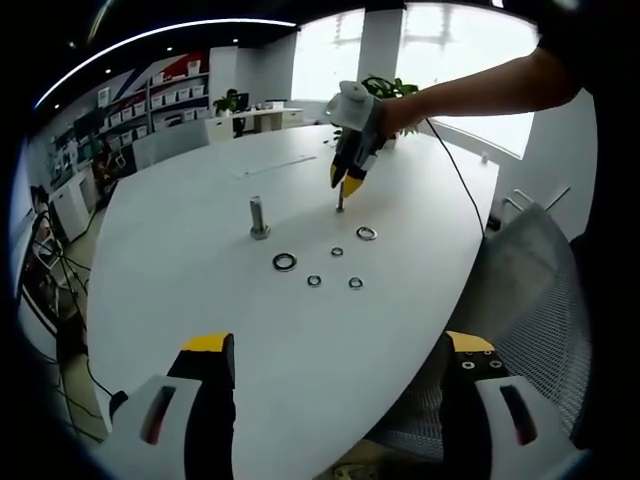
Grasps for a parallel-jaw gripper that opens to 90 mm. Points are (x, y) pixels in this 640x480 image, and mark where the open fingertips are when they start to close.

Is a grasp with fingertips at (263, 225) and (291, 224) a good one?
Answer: No

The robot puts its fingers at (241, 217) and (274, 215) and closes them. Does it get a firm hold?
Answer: Yes

